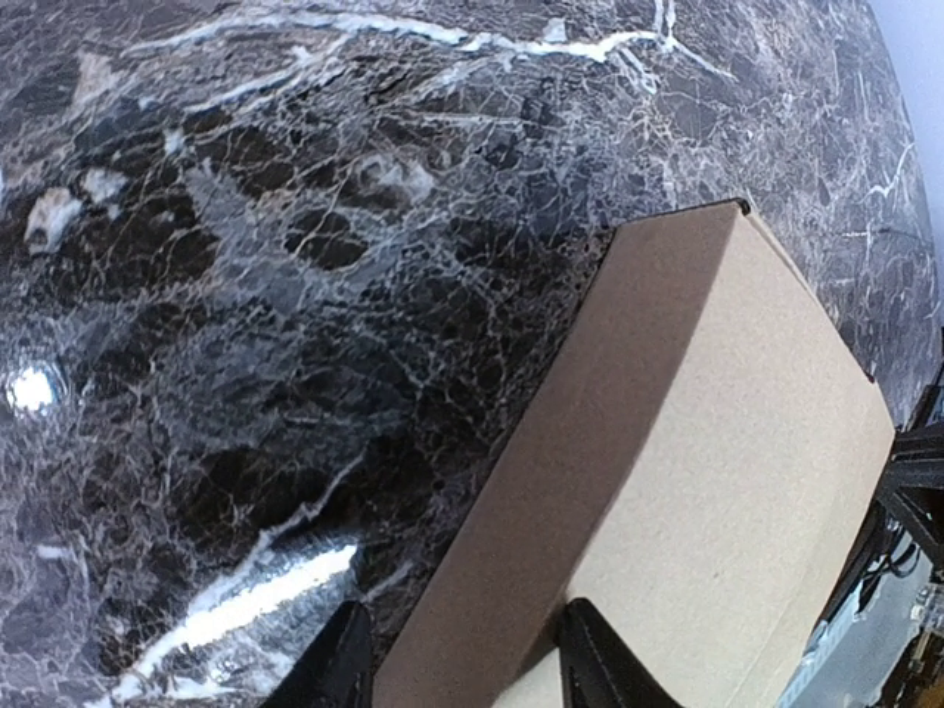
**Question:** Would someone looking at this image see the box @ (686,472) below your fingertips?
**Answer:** No.

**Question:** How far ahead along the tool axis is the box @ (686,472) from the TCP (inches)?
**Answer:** The box @ (686,472) is 0.9 in ahead.

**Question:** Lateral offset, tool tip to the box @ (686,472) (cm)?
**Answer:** Looks like 4.9 cm to the right.

